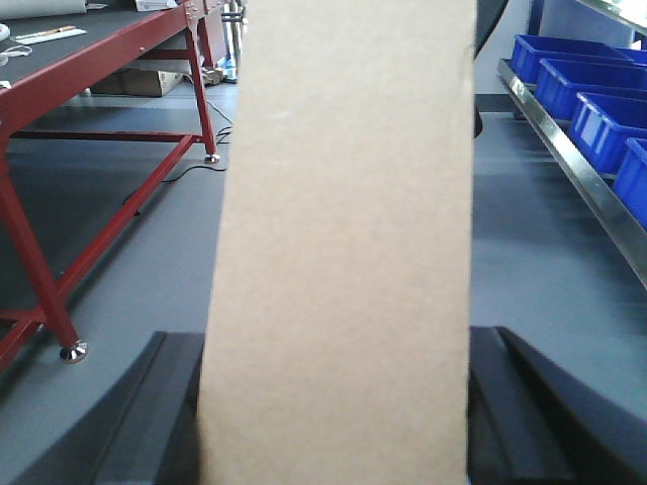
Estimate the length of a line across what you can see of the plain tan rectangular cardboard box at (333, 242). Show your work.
Actual size ≈ 4.4 cm
Opposite edges: (218, 240), (470, 245)
Size in the image = √((470 − 218)² + (245 − 240)²) = 252 px
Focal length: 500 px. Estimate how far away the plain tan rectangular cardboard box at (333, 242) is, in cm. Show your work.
Distance = focal length × actual size ÷ size in the image = 500 × 4.4 ÷ 252 = 8.7 cm
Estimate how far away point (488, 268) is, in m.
1.782
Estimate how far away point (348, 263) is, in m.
0.085
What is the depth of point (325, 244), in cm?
8.5
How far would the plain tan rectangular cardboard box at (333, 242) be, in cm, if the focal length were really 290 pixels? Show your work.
Distance = focal length × actual size ÷ size in the image = 290 × 4.4 ÷ 252 = 5.1 cm
